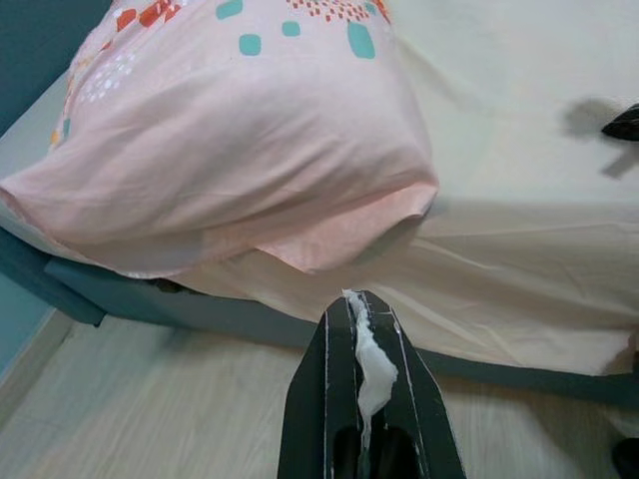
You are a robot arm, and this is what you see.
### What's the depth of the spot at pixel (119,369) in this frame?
Somewhere near 87.1 centimeters.

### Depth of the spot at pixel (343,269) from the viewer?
43.4 centimeters or so.

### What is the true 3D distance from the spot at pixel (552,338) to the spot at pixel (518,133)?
I get 22.1 centimeters.

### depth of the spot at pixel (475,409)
Its depth is about 64.0 centimeters.

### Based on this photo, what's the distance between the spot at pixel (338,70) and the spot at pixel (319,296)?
Around 25.8 centimeters.

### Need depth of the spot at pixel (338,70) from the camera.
Somewhere near 32.2 centimeters.

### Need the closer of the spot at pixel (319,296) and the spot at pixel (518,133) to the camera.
the spot at pixel (518,133)

